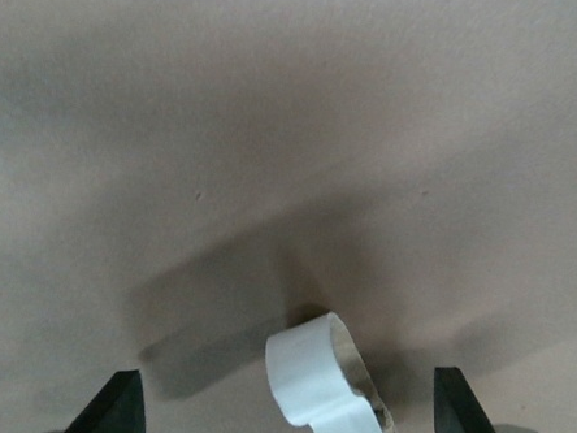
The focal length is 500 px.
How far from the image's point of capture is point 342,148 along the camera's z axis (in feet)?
0.42

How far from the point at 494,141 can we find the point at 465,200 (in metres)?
0.02

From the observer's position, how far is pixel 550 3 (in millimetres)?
112

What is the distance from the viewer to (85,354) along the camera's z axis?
0.15 metres

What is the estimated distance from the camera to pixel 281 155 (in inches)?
5.05

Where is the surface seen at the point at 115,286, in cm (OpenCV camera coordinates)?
(-4.8, 1.9, 14.4)

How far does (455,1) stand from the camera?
0.11m

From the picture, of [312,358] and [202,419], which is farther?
[202,419]

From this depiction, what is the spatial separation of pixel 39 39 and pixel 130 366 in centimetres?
9.4

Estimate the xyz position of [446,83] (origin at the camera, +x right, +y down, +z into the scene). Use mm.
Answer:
(39, -33, 120)

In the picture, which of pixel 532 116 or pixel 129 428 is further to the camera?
pixel 129 428

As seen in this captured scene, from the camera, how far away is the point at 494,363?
15.4cm

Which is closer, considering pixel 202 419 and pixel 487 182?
pixel 487 182

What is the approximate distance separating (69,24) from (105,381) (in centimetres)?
10.2

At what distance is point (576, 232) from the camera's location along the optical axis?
0.447 ft

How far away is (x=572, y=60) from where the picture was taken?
0.12 metres

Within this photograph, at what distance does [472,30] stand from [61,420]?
16.3 centimetres

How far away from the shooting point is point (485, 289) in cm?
14.4

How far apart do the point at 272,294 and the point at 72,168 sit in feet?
0.20

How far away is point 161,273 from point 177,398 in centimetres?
4.4

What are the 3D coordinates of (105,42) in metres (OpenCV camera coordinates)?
(-0.042, -0.040, 0.117)
